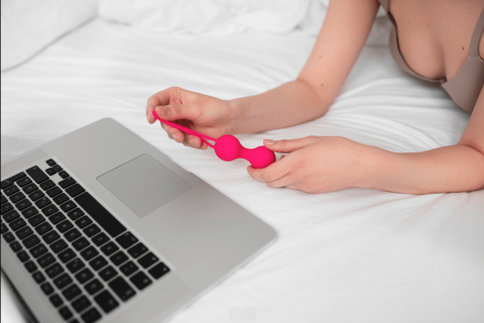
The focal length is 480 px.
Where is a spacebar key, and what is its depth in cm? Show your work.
Position in the image: (100, 214)
Edge pixels: (79, 195), (121, 232)
Size in the image = √((121 - 79)² + (232 - 195)²) = 56 px
Real size ≈ 6.6 cm
Distance from the camera = focal length · real size / size in the image = 480 · 6.6 / 56 = 56.6 cm
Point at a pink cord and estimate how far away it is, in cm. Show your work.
Position in the image: (187, 130)
Edge pixels: (153, 115), (216, 142)
Size in the image = √((216 - 153)² + (142 - 115)²) = 69 px
Real size ≈ 8.7 cm
Distance from the camera = focal length · real size / size in the image = 480 · 8.7 / 69 = 60.5 cm
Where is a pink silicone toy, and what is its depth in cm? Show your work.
Position in the image: (230, 147)
Edge pixels: (153, 115), (273, 162)
Size in the image = √((273 - 153)² + (162 - 115)²) = 129 px
Real size ≈ 16.1 cm
Distance from the camera = focal length · real size / size in the image = 480 · 16.1 / 129 = 59.9 cm
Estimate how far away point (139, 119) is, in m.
0.759
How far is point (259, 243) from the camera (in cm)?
53.7
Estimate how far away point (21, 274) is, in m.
0.500
